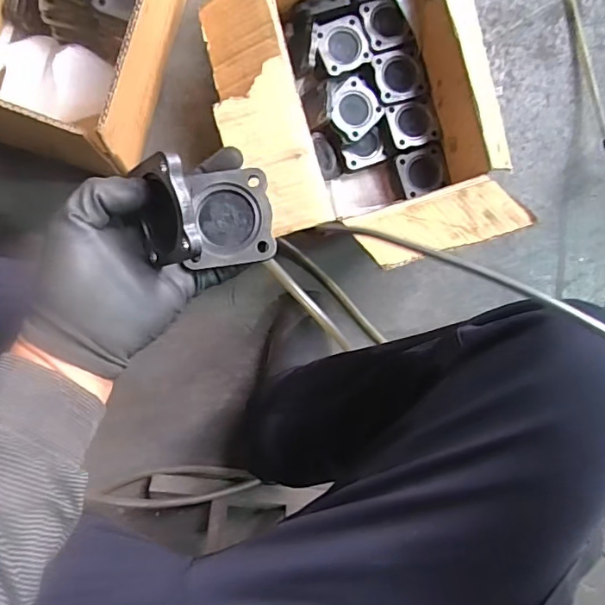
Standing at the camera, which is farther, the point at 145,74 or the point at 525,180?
the point at 525,180

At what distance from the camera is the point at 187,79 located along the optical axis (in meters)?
0.762

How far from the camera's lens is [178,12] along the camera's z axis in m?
0.723

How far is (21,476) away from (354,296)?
0.577m

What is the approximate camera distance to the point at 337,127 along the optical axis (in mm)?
738

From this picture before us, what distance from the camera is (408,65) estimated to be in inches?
28.97

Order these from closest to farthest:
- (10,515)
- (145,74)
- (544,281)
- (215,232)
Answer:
1. (10,515)
2. (215,232)
3. (145,74)
4. (544,281)

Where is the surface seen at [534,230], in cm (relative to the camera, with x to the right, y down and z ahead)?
(36.1, -11.2, 82.7)

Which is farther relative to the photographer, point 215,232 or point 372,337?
point 372,337

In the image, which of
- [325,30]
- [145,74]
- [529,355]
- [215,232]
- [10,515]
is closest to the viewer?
[10,515]

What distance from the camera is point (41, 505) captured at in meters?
0.298

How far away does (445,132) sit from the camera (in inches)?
28.84

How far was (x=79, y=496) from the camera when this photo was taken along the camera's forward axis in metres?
0.320

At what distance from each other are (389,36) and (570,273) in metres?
0.444

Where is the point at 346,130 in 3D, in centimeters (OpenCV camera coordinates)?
(6.0, -23.8, 73.8)

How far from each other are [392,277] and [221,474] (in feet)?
1.257

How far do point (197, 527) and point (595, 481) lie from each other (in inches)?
21.73

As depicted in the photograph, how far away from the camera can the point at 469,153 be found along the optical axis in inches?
27.31

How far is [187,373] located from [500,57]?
2.224 feet

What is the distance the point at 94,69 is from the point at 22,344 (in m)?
0.445

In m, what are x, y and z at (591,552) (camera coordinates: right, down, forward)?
(0.204, 0.177, 0.376)

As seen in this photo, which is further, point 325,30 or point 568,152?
point 568,152

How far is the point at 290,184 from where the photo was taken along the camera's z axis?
0.632 meters
